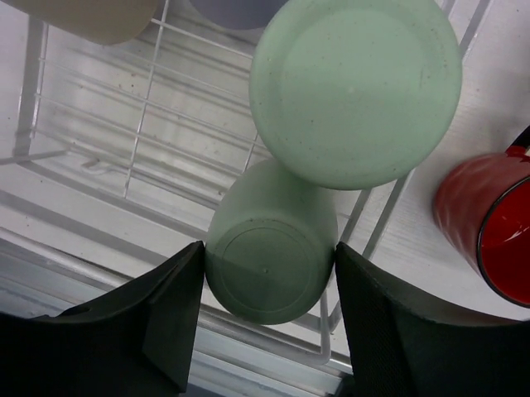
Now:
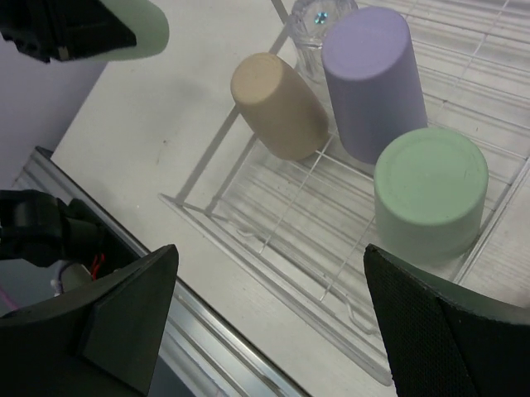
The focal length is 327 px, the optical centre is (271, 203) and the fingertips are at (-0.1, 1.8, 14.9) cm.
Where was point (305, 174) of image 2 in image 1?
[150, 57]
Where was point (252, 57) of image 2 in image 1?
out of view
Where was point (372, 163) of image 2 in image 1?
[252, 27]
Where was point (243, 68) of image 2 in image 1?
out of view
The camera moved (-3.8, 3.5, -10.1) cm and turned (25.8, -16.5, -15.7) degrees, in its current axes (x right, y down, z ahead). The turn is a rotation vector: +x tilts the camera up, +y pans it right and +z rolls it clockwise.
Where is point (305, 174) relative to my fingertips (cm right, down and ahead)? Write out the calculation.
Match in image 1: (150, 57)
Lens distortion: small
With the camera's turn undone = (150, 57) rotated by (-25.8, 16.5, 15.7) degrees = (275, 204)
Parallax in x = 275 − 305 = -30 px
Pixels from centre = 275 − 271 = 4 px
Depth = (focal length × move right − pixels from centre × move ahead) / parallax = (327 × (-3.8) − 4 × (-10.1)) / (-30) = (-1242.6 − (-40.4)) / (-30) = -1202.2 / (-30) = 40.1 cm
Right of the camera = (x − centre x) × depth / focal length = (305 − 271) × 40.1 / 327 = 4.2 cm
Down from the camera = (y − centre y) × depth / focal length = (174 − 203) × 40.1 / 327 = -3.6 cm
Offset = (right, down, depth) − fingertips = (4.2, -3.6, 40.1) − (-0.1, 1.8, 14.9) = (4.3, -5.4, 25.2) cm
Between the fingers? no
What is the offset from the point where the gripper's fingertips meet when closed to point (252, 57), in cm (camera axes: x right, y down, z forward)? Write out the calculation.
Match in image 1: out of view, so can't triangulate
Depth by eye ≈ 28.8 cm
Right of the camera = (x − centre x) × depth / focal length = (252 − 271) × 28.8 / 327 = -1.7 cm
Down from the camera = (y − centre y) × depth / focal length = (57 − 203) × 28.8 / 327 = -12.9 cm
Offset = (right, down, depth) − fingertips = (-1.7, -12.9, 28.8) − (-0.1, 1.8, 14.9) = (-1.6, -14.7, 13.9) cm
Between the fingers? no
